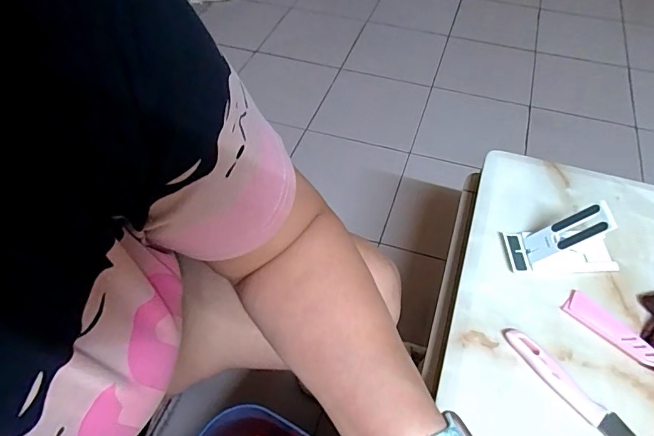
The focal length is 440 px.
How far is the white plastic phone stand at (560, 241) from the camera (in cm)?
47.1
